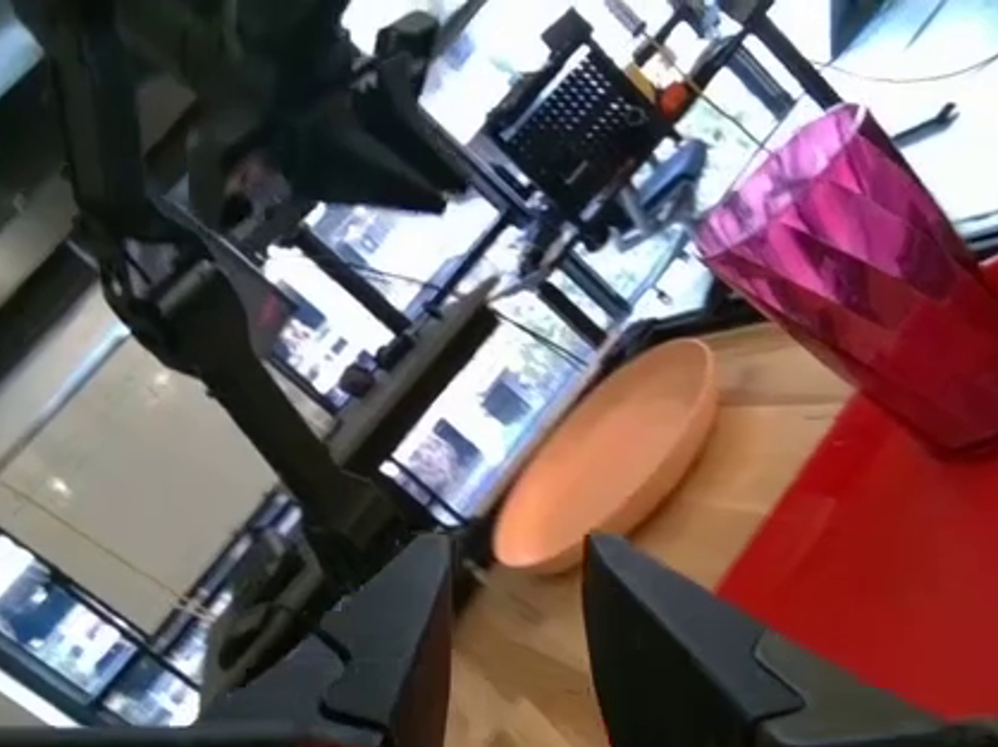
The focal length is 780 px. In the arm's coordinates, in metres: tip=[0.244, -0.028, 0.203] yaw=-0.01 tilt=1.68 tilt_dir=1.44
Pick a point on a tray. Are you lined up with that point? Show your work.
Tray: at (987, 581)
Where the gripper would land if lowered straight down: below the image
Error right in the image ≈ 0.078 m
Error up in the image ≈ 0.190 m
Image right, in the arm's axes = (cos(yaw), sin(yaw)) = (cos(-0.01), sin(-0.01)) = (1.000, -0.010)
Image up, in the arm's axes = (-sin(yaw), cos(yaw)) = (0.010, 1.000)
Move = error right × image right + error up × image up = 0.078 × (1.000, -0.010) + 0.190 × (0.010, 1.000) = (0.080, 0.189) m
Goal = tip + move = (0.244, -0.028) + (0.080, 0.189) = (0.324, 0.161) m
Length of the move = √(0.080² + 0.189²) = 0.205 m
Lined up (within 0.02 m)? 0.205 ≥ 0.02, so no
